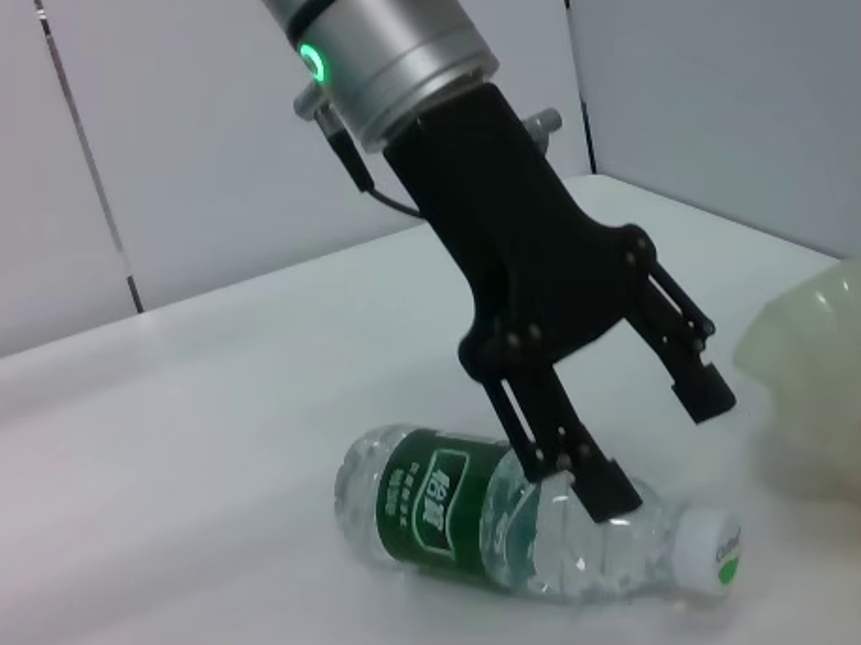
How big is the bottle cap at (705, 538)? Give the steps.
Actual size: about 3.1 cm
Edge pixels: (705, 508), (705, 593)
Apparent size = 593 - 508 = 85 px
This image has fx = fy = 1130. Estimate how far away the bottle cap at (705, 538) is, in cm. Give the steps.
Distance = focal length * actual size / apparent size = 1130 * 3.1 / 85 = 41.2 cm
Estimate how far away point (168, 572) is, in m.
0.55
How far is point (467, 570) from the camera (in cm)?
47.5
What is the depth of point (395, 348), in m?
0.75
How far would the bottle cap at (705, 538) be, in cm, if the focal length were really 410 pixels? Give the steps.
Distance = focal length * actual size / apparent size = 410 * 3.1 / 85 = 15.0 cm
